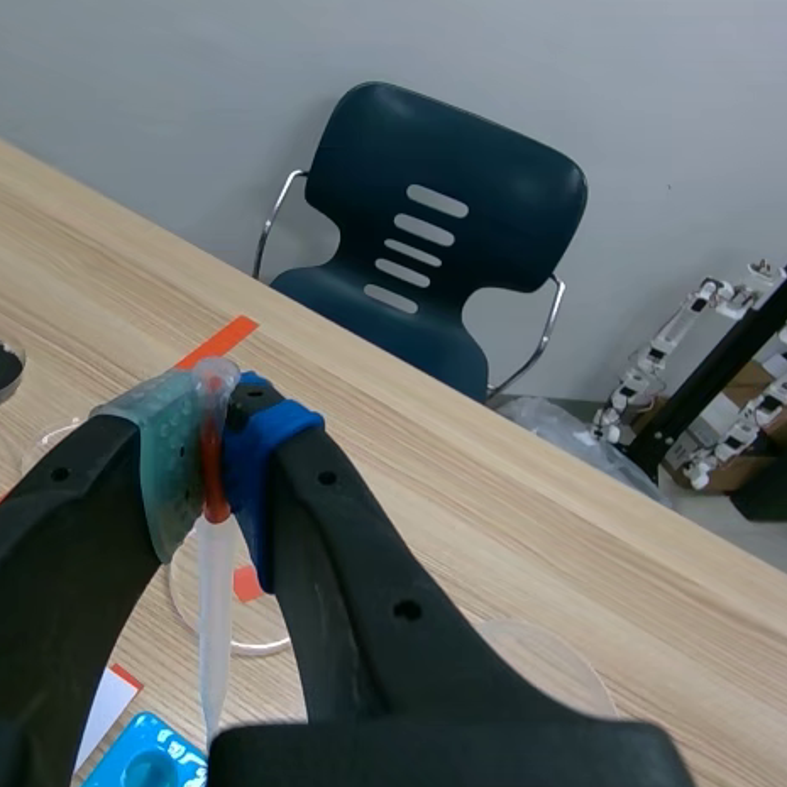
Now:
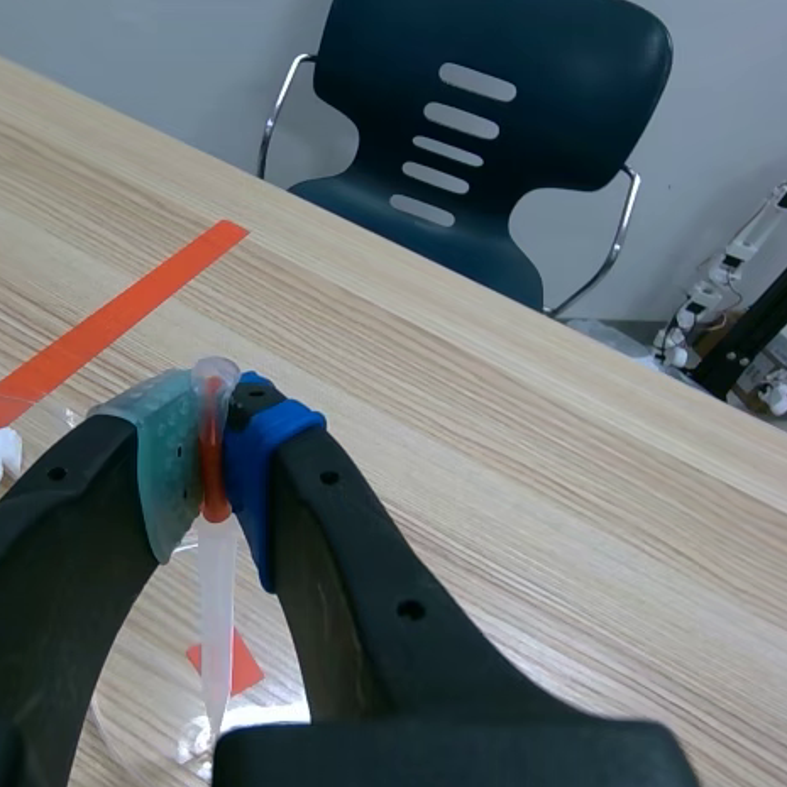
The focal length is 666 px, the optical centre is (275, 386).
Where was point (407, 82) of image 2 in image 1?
[380, 196]
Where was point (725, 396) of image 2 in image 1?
[655, 470]
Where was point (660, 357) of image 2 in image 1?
[598, 434]
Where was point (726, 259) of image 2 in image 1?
[652, 352]
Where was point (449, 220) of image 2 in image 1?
[413, 308]
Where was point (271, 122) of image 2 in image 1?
[269, 222]
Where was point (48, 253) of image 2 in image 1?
[127, 334]
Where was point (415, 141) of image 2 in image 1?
[386, 243]
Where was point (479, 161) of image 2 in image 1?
[438, 262]
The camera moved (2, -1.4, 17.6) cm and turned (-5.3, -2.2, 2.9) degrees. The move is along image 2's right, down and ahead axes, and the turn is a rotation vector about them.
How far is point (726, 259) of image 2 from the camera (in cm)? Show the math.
In image 1: (652, 352)
Lens distortion: too large to triangulate
Estimated depth ≈ 138.6 cm
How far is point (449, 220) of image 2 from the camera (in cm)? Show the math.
In image 1: (413, 308)
Lens distortion: small
With the camera's turn undone = (413, 308) rotated by (5.3, 2.2, -2.9) degrees = (437, 236)
Parallax in y = 236 - 220 = 16 px
Pixels from centre = 236 - 386 = -150 px
Depth = (focal length * move down - pixels from centre * move ahead) / parallax = (666 * (-1.4) - (-150) * 17.6) / 16 = (-932.4 - (-2640)) / 16 = 1707.6 / 16 = 106.7 cm
